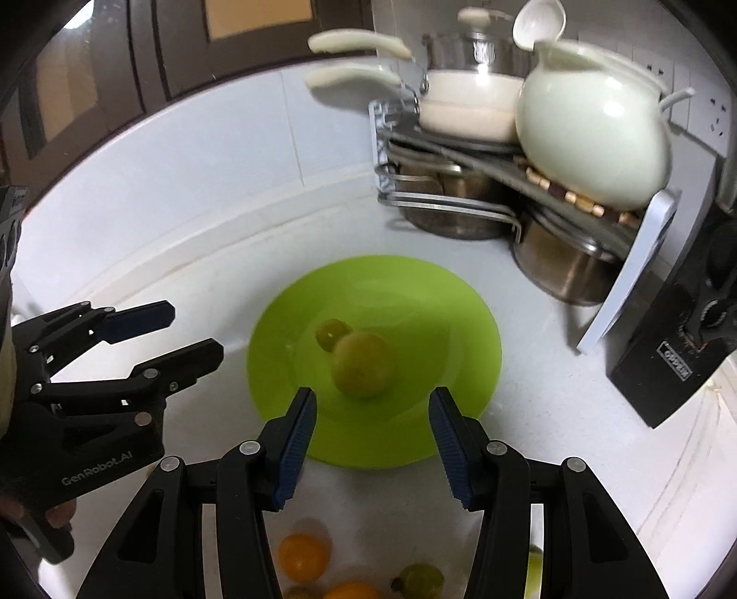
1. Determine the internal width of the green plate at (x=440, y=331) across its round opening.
20.0 cm.
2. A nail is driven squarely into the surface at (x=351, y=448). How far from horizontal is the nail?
77°.
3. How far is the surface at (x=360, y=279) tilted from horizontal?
22°.
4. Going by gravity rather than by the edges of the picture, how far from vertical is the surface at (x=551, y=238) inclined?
11°.
